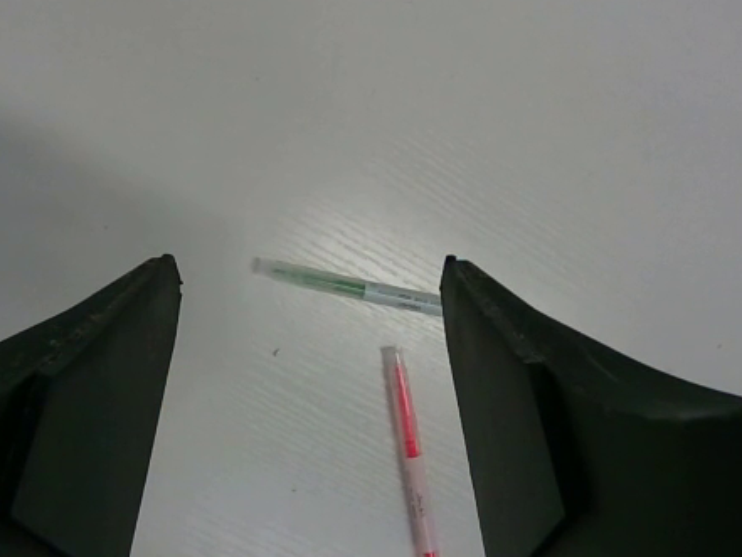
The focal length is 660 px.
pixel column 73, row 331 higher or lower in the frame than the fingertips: lower
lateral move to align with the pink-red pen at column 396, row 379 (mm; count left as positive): -36
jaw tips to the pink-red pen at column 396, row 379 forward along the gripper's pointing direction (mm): 58
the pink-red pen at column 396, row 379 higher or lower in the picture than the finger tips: lower
